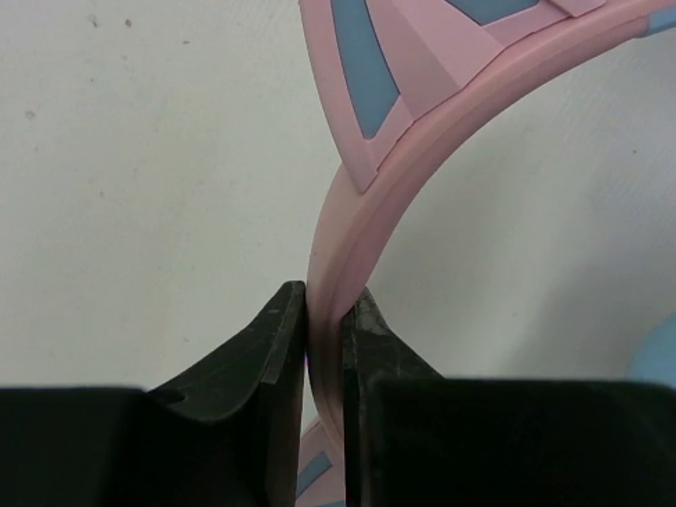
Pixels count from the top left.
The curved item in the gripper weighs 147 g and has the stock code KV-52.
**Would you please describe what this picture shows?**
Dark gripper fingers are closed around a curved pink band with pink and blue pointed parts, above a pale, lightly speckled surface.

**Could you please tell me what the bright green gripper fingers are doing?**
The gripper fingers are actually black or dark grey, not bright green, and they are holding a curved band.

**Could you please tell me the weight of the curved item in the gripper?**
The curved item weighs 147 g.

**Distance, the pink headband located at (453, 131) to pixel (673, 272) in centimeters? A rough figure will do. Number only.**
33

**How do pixel (292, 242) and the pink headband located at (453, 131) compare, which is closer to the camera?**
pink headband located at (453, 131)

**Camera distance of pixel (673, 272) in centimeters? A rough figure will do. Number only.**
36

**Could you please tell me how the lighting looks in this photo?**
Somewhat dim and soft

